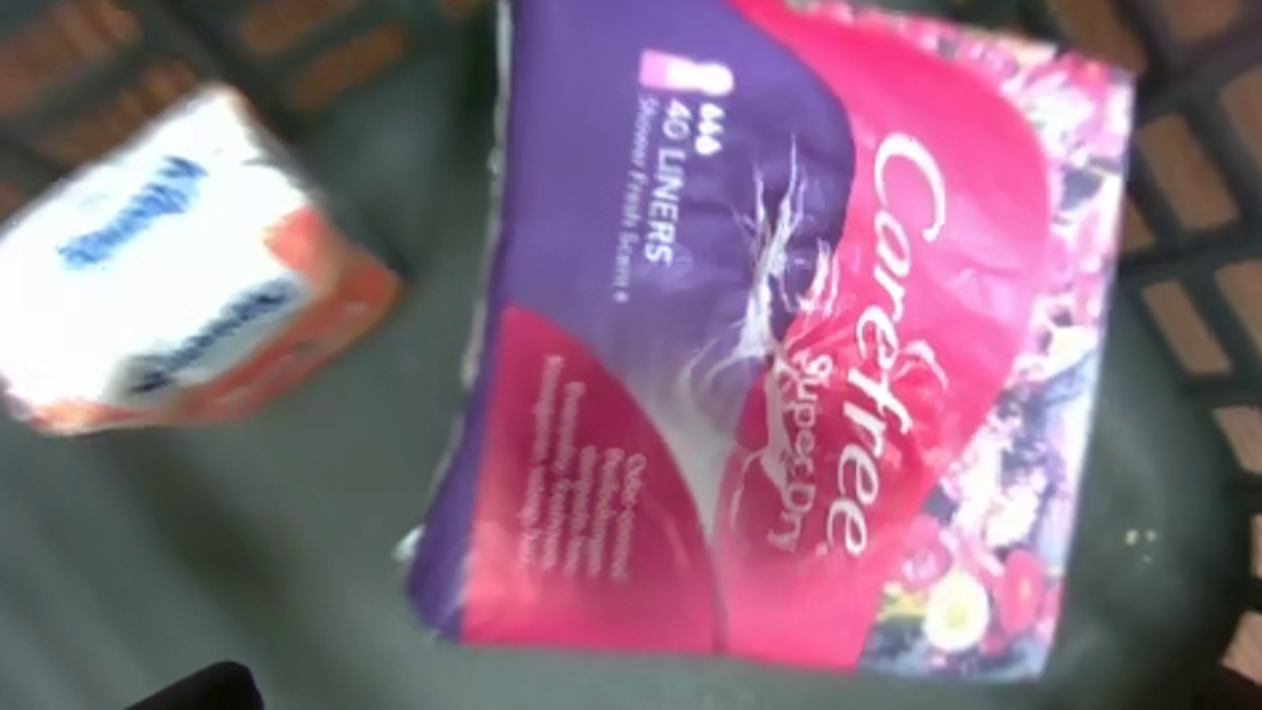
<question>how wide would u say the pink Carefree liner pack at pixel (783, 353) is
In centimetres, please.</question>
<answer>~11.7 centimetres</answer>
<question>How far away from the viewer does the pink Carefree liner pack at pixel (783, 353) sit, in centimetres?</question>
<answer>~15.8 centimetres</answer>
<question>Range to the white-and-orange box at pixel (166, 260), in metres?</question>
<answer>~0.123 metres</answer>
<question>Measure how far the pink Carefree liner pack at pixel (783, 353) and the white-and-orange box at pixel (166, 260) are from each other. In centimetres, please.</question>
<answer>~9.8 centimetres</answer>
